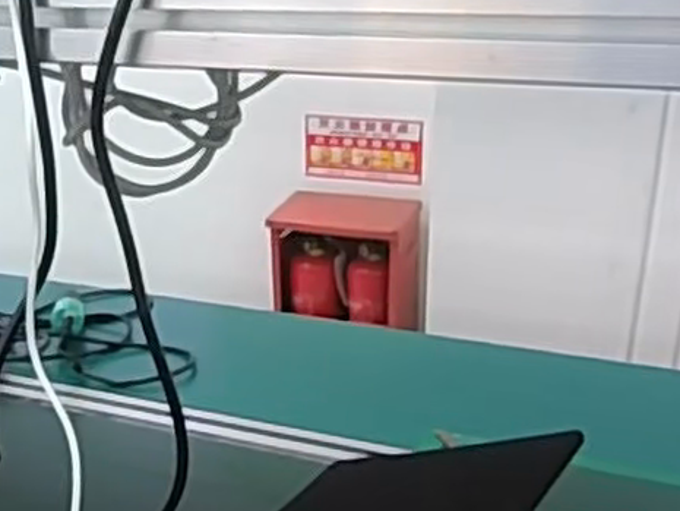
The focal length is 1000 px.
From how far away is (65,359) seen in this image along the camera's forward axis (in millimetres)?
1159

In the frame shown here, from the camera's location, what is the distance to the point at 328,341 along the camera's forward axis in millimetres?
1312

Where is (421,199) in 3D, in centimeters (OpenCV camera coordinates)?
(19.8, -12.9, 249.3)

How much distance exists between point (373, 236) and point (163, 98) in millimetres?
1669

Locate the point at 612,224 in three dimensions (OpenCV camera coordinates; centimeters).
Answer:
(55.4, -5.7, 210.4)

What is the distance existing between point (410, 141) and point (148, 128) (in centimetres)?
177.9

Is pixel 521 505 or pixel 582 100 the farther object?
pixel 582 100

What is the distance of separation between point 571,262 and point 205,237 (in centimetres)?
82.3

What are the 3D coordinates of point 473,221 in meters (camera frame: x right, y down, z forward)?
(0.284, -0.067, 2.194)

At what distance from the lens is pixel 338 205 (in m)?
2.535

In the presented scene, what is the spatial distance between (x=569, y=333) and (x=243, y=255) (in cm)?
78.0

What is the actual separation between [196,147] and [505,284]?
1.493 meters

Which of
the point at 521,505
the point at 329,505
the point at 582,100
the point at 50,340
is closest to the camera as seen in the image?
the point at 521,505

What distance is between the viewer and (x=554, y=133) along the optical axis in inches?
82.50

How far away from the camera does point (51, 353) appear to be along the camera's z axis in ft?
3.823

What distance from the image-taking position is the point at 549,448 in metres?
0.766

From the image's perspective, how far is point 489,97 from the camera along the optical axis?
2.099 meters

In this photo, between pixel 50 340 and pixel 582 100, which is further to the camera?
pixel 582 100

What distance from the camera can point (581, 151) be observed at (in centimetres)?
209.5

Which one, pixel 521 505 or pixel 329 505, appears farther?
pixel 329 505

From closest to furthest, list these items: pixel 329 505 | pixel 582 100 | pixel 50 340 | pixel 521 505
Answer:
pixel 521 505 < pixel 329 505 < pixel 50 340 < pixel 582 100

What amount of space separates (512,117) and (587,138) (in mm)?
153

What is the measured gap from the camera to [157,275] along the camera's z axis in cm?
226.6
